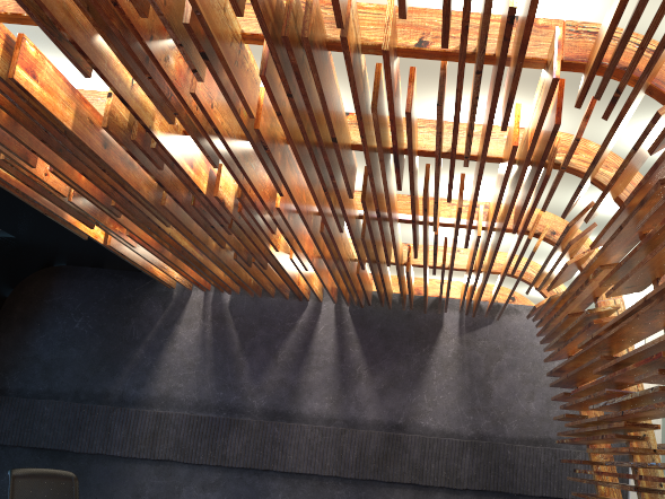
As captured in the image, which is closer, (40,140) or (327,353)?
(40,140)

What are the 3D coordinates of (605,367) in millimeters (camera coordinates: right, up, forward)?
(1590, -687, 5732)

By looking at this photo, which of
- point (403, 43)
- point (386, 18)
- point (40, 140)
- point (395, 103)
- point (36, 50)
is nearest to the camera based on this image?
point (386, 18)

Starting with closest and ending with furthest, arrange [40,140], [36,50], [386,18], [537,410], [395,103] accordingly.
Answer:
[386,18]
[395,103]
[36,50]
[40,140]
[537,410]

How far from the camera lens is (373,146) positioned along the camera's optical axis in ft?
16.2

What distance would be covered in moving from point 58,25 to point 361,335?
264 inches

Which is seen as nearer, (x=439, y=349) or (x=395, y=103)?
(x=395, y=103)

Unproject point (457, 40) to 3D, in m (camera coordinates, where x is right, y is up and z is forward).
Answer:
(0.49, 0.82, 3.82)

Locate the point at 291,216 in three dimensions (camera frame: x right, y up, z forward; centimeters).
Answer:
(-26, 22, 660)

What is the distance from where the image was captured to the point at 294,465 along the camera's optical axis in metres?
9.77

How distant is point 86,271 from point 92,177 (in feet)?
15.3

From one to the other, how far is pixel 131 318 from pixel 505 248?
12.4ft

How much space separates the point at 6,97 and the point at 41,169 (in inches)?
58.9

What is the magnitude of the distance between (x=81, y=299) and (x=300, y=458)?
8.92 feet

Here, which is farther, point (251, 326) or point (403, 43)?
point (251, 326)

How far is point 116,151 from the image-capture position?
5599 millimetres

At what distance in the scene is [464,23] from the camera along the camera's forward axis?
3.15 metres

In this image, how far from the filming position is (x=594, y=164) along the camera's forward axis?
4.36 metres

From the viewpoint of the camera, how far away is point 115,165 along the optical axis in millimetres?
5605

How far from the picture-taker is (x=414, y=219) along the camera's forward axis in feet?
19.5

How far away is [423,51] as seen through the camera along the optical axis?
385 cm

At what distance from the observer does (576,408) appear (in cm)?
753

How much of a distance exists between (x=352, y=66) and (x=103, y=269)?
7168 mm
